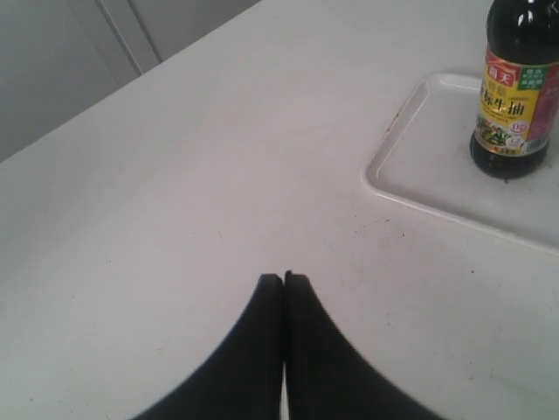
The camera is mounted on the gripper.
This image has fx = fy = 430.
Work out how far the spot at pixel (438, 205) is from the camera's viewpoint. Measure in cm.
40.7
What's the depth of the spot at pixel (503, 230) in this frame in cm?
37.3
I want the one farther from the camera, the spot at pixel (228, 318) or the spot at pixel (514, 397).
spot at pixel (228, 318)
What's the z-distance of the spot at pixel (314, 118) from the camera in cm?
53.0
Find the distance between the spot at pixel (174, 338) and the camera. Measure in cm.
38.3
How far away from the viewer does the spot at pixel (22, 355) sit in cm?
40.8
